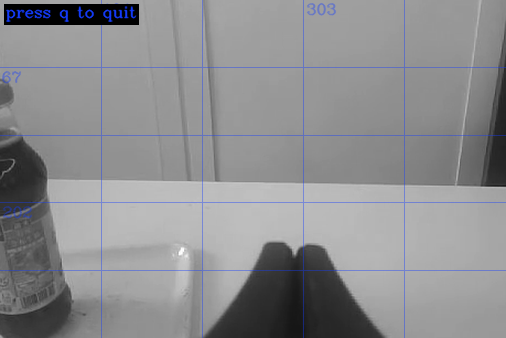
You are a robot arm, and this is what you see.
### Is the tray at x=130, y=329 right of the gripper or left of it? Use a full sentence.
The side of the gripper that the tray at x=130, y=329 is on is the left.

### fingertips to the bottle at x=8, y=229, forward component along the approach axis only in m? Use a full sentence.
The axial distance from the jaws to the bottle at x=8, y=229 is 0.281 m.

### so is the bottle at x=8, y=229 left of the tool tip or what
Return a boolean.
True

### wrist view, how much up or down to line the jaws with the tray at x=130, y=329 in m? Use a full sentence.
In the eye-in-hand camera, the up/down gap between the gripper's aim and the tray at x=130, y=329 is 0.260 m down.

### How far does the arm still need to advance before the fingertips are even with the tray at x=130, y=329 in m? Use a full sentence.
In the pointing direction, the distance still to close between the jaws and the tray at x=130, y=329 is 0.304 m.

